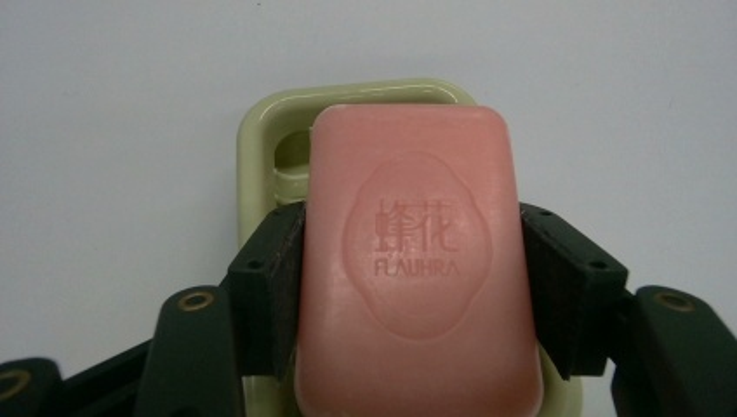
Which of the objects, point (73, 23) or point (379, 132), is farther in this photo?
point (73, 23)

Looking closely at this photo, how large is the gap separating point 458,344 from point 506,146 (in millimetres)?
48

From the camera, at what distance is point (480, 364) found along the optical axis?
0.239ft

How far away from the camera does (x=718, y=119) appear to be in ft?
0.587

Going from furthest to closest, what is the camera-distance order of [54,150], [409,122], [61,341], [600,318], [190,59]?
[190,59] → [54,150] → [61,341] → [409,122] → [600,318]

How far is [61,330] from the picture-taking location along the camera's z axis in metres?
0.125

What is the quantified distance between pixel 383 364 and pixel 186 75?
16.3 cm

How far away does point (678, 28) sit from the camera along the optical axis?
0.675 ft

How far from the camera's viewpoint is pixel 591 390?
0.117 meters

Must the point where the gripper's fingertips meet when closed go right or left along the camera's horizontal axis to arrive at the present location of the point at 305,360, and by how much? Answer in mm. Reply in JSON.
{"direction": "left", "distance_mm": 22}

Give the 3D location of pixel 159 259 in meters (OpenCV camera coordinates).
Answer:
(-0.077, 0.019, 0.137)

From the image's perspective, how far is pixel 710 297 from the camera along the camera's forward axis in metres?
0.141

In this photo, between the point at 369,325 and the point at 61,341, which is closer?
the point at 369,325

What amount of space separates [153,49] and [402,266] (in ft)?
0.573

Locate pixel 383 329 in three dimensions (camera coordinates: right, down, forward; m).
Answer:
(0.003, 0.024, 0.074)

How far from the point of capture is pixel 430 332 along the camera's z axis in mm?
74

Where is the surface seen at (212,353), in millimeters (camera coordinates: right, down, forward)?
(-22, 21, 54)

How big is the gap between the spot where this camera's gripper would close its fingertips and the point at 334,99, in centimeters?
5.5

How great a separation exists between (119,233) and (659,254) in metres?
0.209

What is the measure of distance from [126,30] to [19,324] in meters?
0.140

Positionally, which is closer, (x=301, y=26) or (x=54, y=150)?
(x=54, y=150)

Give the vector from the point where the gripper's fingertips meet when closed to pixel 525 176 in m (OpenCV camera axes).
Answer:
(0.057, -0.021, 0.047)

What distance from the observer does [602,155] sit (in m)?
0.167

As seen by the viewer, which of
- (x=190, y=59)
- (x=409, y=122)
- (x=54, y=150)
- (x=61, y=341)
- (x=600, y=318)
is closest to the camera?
(x=600, y=318)

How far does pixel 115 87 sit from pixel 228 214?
86mm

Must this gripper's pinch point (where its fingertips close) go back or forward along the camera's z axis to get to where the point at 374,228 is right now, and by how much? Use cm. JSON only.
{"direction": "back", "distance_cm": 3.3}

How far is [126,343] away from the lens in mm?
124
